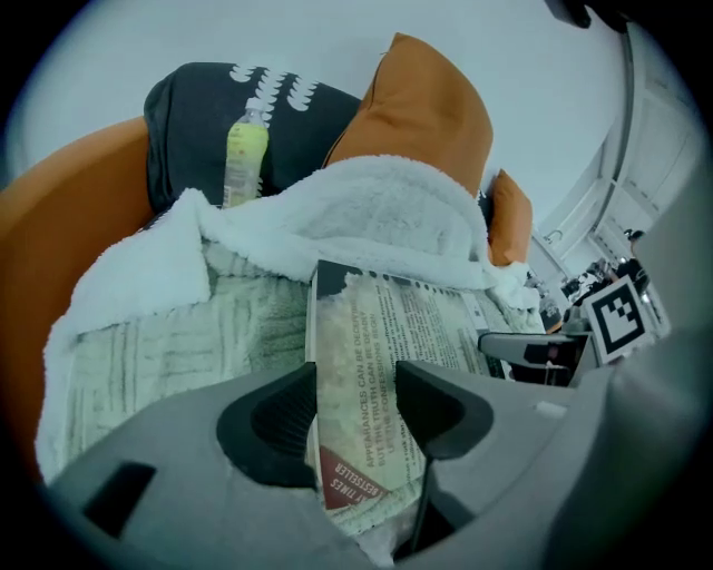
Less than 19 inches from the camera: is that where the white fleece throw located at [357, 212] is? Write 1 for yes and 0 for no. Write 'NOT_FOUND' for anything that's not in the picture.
1
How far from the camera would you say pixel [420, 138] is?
8.1 inches
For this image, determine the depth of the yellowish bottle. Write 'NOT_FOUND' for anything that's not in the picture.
7.4 inches
